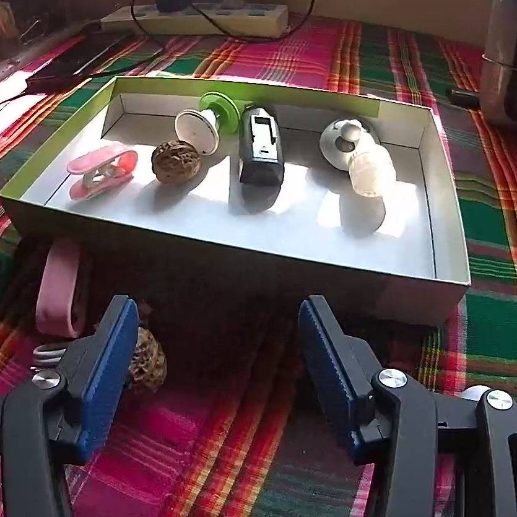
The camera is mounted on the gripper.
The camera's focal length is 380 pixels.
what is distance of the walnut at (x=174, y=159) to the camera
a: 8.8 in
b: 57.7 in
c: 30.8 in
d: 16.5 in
a
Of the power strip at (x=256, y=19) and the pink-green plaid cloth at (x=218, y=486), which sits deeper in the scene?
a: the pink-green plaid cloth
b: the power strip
b
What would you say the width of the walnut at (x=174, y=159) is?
1.2 in.
